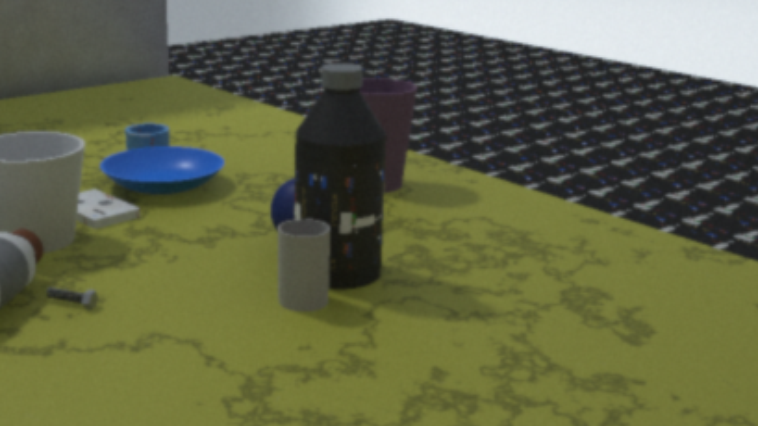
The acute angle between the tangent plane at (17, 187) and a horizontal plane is 80°.
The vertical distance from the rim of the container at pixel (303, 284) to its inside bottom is 0.055m.
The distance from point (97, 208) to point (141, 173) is 0.121m.
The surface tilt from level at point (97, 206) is 2°.
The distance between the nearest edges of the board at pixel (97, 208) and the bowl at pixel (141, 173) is 0.016m.
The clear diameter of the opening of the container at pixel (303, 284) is 0.034m.
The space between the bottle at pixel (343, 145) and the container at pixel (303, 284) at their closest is 0.009m.
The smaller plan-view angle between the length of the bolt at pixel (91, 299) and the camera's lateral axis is 17°.
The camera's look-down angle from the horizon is 19°.
